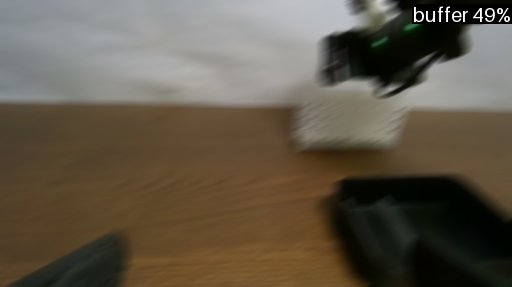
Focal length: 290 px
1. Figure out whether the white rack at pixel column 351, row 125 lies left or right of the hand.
Right
